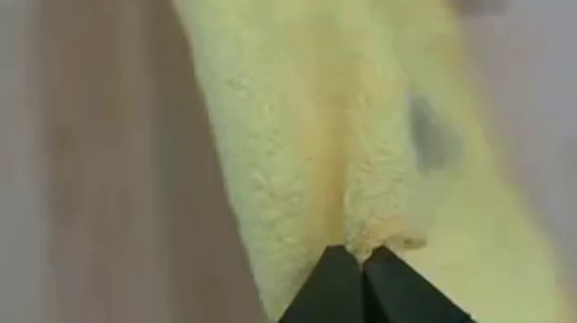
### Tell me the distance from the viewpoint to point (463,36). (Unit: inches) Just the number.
10.8

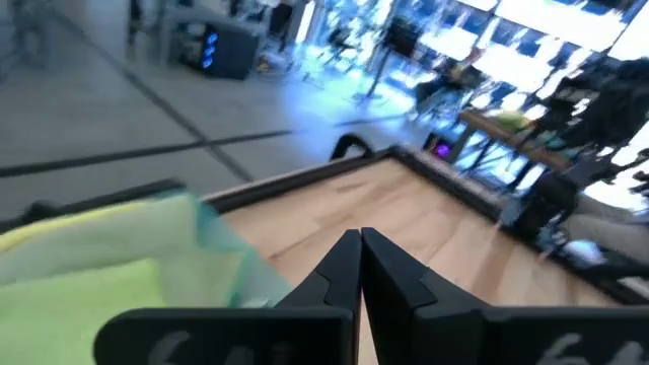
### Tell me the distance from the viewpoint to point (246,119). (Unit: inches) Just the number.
108.6

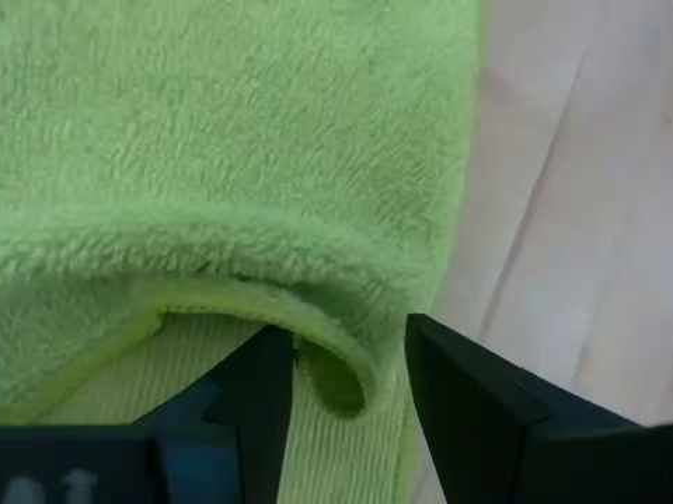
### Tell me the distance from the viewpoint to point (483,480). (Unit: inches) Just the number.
2.8

